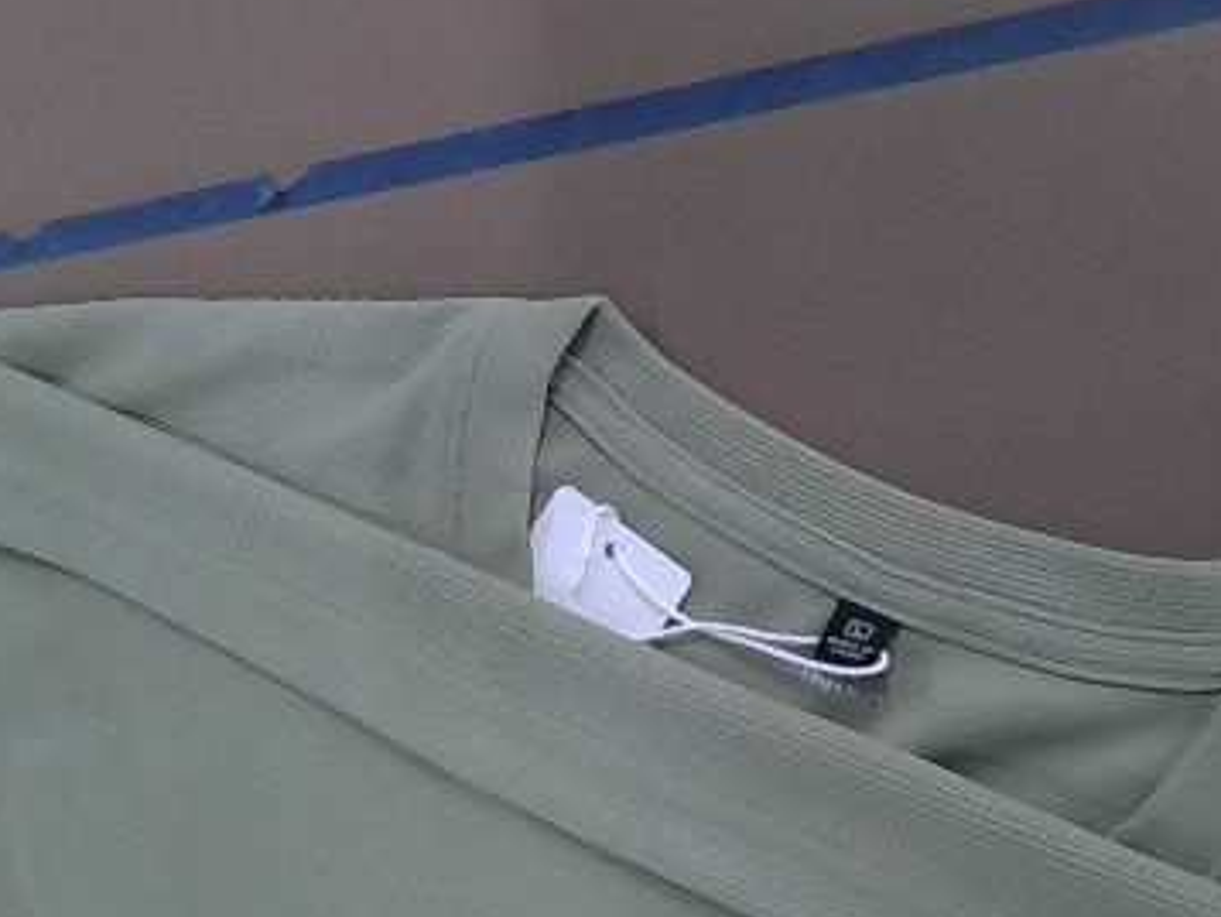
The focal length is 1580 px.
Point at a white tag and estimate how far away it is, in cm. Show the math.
Location: (572, 573)
Opposite edges: (534, 526), (669, 620)
Apparent size = √((669 - 534)² + (620 - 526)²) = 165 px
Actual size ≈ 3.9 cm
Distance = focal length · actual size / apparent size = 1580 · 3.9 / 165 = 37.3 cm
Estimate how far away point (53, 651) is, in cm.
39.9
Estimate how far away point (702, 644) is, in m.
0.35
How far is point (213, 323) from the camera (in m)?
0.39
